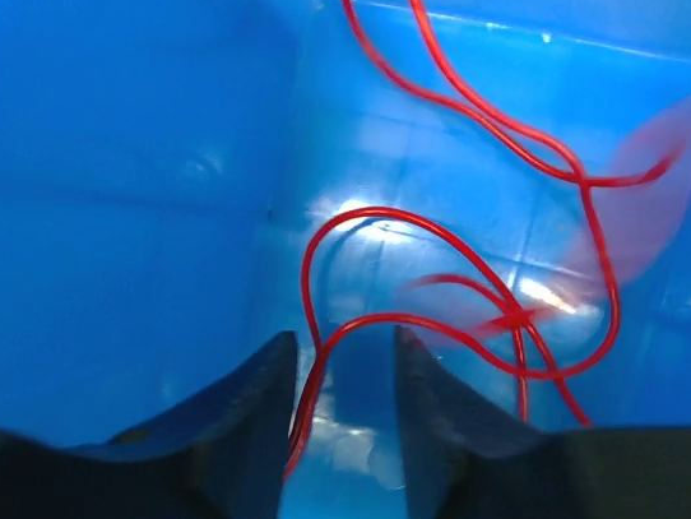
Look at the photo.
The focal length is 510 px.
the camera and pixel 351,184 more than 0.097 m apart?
yes
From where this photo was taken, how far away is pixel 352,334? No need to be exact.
That's 0.16 m.
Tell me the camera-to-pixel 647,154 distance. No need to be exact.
0.14 m.
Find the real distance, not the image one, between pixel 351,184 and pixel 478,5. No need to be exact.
Around 0.06 m.
